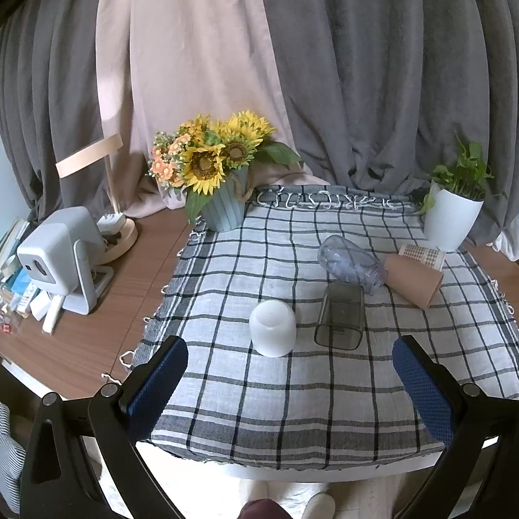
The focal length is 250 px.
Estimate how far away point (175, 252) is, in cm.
53.9
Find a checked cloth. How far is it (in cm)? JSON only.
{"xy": [293, 380], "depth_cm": 32.1}
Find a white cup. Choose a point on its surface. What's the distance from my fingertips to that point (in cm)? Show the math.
Where the fingertips would meet: at (289, 331), depth: about 13.1 cm
White cup: at (273, 328), depth: about 31.8 cm
Ahead = object depth - fingertip depth = 31.8 - 13.1 = 18.7 cm
Right of the fingertips: about -2.2 cm
Down from the fingertips: about 4.6 cm
Straight-line distance = sqrt(ahead^2 + right^2 + down^2) = sqrt(18.7^2 + (-2.2)^2 + 4.6^2) = 19.4 cm
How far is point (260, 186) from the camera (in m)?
0.669
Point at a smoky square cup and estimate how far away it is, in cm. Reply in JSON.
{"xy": [341, 315], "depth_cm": 40.6}
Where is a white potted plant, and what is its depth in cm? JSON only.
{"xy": [451, 217], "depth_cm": 47.6}
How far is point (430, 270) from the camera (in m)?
0.388
